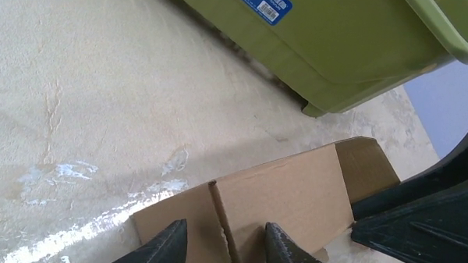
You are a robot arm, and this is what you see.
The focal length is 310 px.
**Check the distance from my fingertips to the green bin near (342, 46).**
about 21.1 cm

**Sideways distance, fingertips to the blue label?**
right 3.3 cm

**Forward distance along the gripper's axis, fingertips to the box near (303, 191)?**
about 3.1 cm

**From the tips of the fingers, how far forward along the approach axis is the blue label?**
about 19.9 cm

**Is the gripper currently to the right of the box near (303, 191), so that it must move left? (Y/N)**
N

